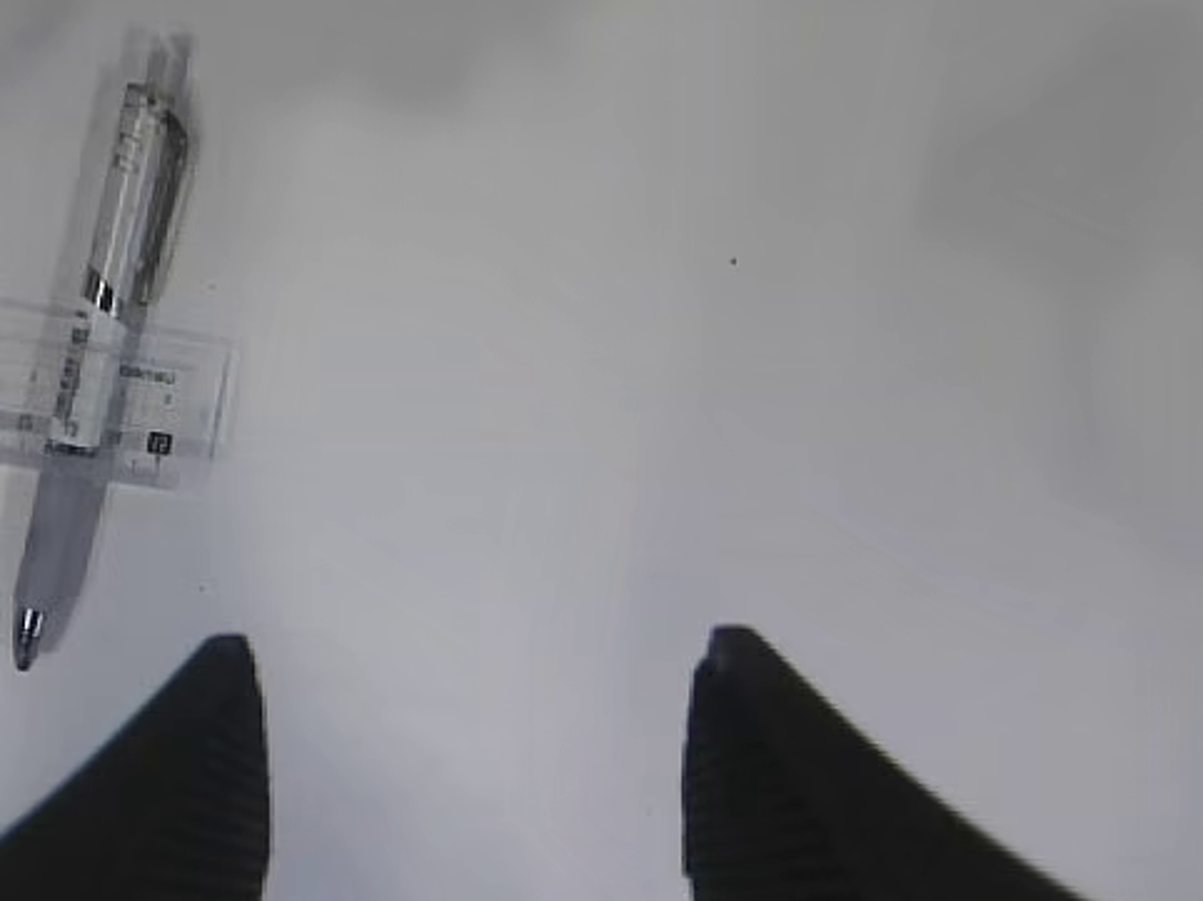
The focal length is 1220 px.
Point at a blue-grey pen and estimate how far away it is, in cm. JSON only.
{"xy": [143, 183], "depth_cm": 28.0}
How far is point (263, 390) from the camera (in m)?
0.298
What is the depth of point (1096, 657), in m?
0.328
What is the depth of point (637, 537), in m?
0.312
